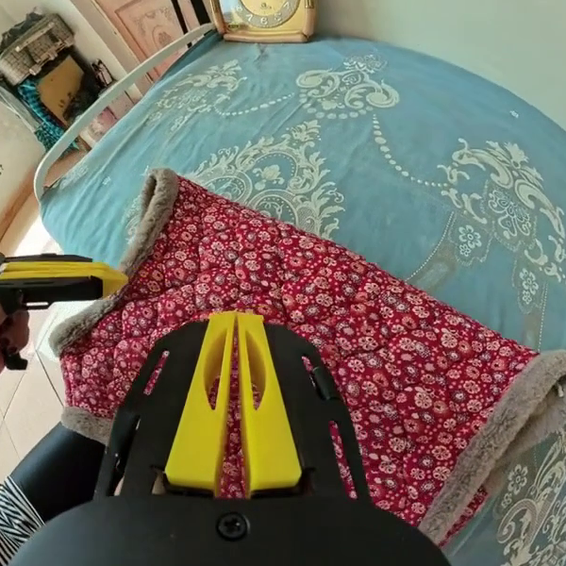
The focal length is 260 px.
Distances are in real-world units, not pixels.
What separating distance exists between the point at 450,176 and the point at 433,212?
3.29 inches

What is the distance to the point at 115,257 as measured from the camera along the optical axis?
394 mm

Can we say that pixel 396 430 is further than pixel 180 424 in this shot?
Yes

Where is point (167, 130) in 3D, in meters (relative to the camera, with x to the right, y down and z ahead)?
(-0.240, -0.353, 0.515)

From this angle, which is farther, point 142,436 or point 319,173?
point 319,173

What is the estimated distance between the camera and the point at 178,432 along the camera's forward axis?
0.060 m

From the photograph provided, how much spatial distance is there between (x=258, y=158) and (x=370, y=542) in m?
0.472

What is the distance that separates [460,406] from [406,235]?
0.718 ft

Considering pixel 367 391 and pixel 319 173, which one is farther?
pixel 319 173

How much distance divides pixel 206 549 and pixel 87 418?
0.281 meters

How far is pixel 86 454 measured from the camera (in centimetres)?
22.4

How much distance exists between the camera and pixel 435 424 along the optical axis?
0.590ft

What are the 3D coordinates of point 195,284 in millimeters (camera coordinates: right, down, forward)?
(-93, 0, 274)

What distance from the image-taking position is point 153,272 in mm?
284

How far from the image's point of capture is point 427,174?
1.190 feet

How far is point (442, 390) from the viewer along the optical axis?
0.628ft

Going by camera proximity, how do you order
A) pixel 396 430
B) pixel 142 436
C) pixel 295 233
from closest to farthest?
pixel 142 436 → pixel 396 430 → pixel 295 233

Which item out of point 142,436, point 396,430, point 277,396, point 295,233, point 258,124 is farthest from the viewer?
point 258,124

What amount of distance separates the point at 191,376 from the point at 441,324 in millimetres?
224

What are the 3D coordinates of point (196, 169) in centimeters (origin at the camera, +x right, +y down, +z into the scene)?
(-14.6, -20.8, 44.1)

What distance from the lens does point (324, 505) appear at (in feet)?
0.145

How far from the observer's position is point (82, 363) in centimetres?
23.9

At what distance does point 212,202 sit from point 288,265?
144 mm
